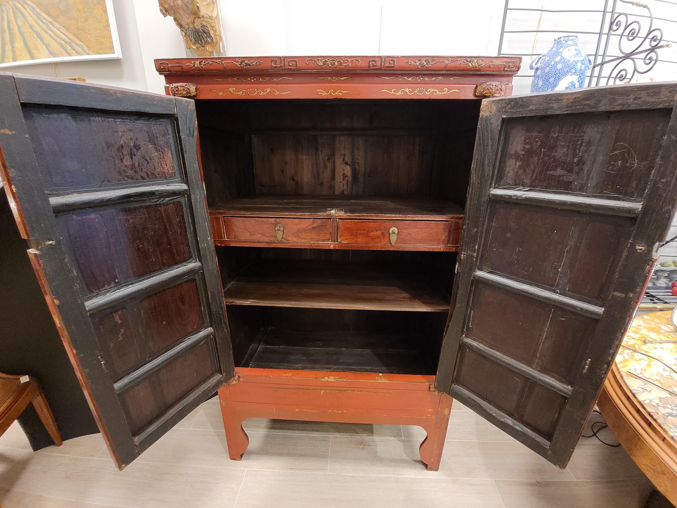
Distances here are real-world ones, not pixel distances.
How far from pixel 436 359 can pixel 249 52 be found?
178cm

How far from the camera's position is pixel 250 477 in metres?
1.29

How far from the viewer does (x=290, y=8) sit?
1310mm

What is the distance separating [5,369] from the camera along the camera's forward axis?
1300 millimetres

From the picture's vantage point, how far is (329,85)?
0.91 meters

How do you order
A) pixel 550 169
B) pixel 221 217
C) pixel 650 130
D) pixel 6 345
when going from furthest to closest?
pixel 6 345 → pixel 221 217 → pixel 550 169 → pixel 650 130

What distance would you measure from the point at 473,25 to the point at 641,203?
47.5 inches

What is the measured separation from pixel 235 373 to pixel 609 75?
7.46 ft

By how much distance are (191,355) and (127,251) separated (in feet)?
1.49

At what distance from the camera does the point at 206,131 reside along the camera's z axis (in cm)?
113

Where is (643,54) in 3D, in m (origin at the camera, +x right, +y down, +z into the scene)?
(1.58, -1.03, 1.43)

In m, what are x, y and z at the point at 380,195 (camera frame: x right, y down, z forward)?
(0.23, -0.32, 1.51)

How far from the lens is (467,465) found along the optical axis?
1.35 metres

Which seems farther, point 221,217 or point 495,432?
point 495,432

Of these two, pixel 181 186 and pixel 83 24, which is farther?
pixel 83 24

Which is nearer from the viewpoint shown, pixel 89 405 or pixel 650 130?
pixel 650 130

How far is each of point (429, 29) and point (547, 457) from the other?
1.82 m

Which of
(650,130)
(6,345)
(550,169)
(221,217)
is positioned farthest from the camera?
(6,345)

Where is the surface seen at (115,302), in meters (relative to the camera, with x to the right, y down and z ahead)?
(-0.63, 0.14, 0.78)

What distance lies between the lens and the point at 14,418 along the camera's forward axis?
119 centimetres

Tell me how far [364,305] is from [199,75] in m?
1.03

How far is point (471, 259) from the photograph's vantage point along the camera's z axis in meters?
0.94

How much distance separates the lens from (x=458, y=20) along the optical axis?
4.35 ft
